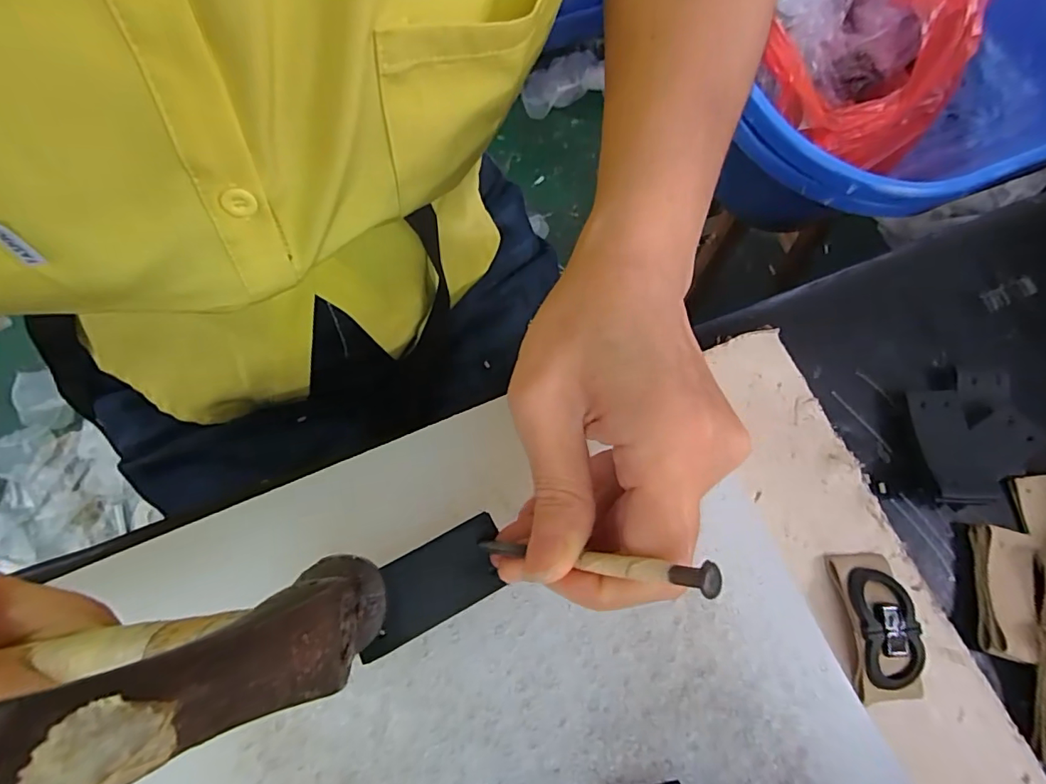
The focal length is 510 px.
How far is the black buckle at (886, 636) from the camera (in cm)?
21.6
